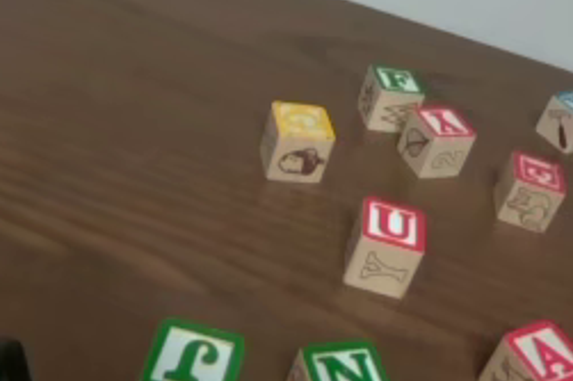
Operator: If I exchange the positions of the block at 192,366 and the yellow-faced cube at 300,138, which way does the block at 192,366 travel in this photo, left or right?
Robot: right
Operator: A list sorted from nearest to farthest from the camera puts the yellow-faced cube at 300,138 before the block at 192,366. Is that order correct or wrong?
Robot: wrong
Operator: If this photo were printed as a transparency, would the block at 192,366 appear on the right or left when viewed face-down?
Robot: right
